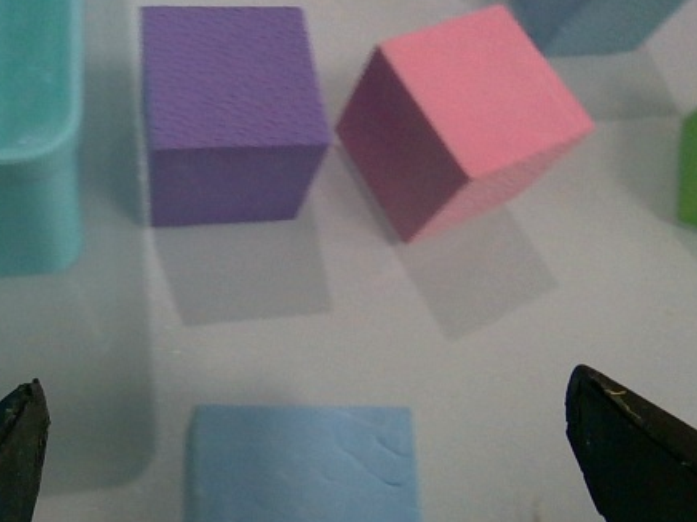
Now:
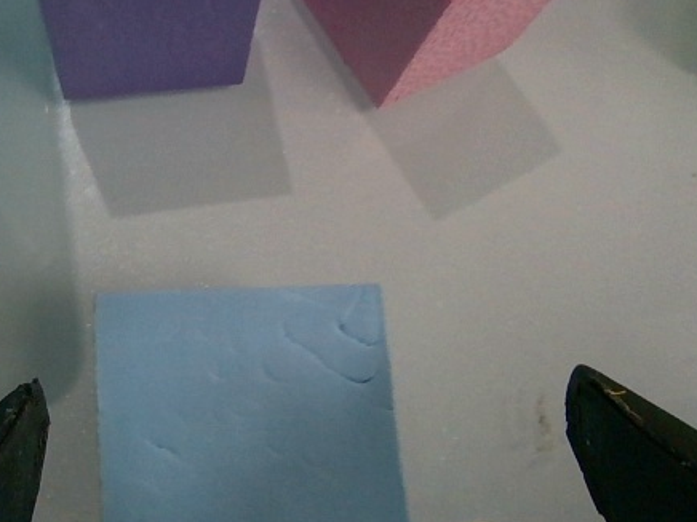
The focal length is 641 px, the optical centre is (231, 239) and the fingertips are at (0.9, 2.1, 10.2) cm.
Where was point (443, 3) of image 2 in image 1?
[463, 181]
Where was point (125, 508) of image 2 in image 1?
out of view
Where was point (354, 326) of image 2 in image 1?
[389, 440]
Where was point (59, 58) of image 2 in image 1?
[155, 199]
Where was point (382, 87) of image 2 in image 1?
[410, 229]
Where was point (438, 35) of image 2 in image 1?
[458, 200]
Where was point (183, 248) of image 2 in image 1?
[243, 354]
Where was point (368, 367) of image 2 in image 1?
[400, 474]
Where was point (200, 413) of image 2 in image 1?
[272, 503]
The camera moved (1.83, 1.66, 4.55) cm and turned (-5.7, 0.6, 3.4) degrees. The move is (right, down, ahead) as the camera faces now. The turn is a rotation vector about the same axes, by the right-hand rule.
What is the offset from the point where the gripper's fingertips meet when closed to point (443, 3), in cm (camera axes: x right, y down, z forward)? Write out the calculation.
In image 1: (463, 181)
Lens distortion: small
Corrected for the turn = (463, 181) rotated by (5.7, -0.6, -3.4) degrees = (453, 103)
Shift in y = 103 - 3 = 100 px
Pixels from centre = 103 - 239 = -136 px
Depth = (focal length * move down - pixels from centre * move ahead) / shift = (641 * 1.66 - (-136) * 4.55) / 100 = (1064.06 - (-618.8)) / 100 = 1682.86 / 100 = 16.8 cm
Right of the camera = (x - centre x) * depth / focal length = (443 - 231) * 16.8 / 641 = 5.6 cm
Down from the camera = (y - centre y) * depth / focal length = (3 - 239) * 16.8 / 641 = -6.2 cm
Offset = (right, down, depth) - fingertips = (5.6, -6.2, 16.8) - (0.9, 2.1, 10.2) = (4.7, -8.3, 6.6) cm
Would the fingertips close on that exact spot? no
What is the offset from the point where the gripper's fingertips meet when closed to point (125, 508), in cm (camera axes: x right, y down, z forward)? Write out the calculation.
In image 1: out of view, so can't triangulate
Depth by eye ≈ 11.6 cm
Right of the camera = (x - centre x) * depth / focal length = (125 - 231) * 11.6 / 641 = -1.9 cm
Down from the camera = (y - centre y) * depth / focal length = (508 - 239) * 11.6 / 641 = 4.9 cm
Offset = (right, down, depth) - fingertips = (-1.9, 4.9, 11.6) - (0.9, 2.1, 10.2) = (-2.8, 2.8, 1.4) cm
Would the fingertips close on that exact spot? no
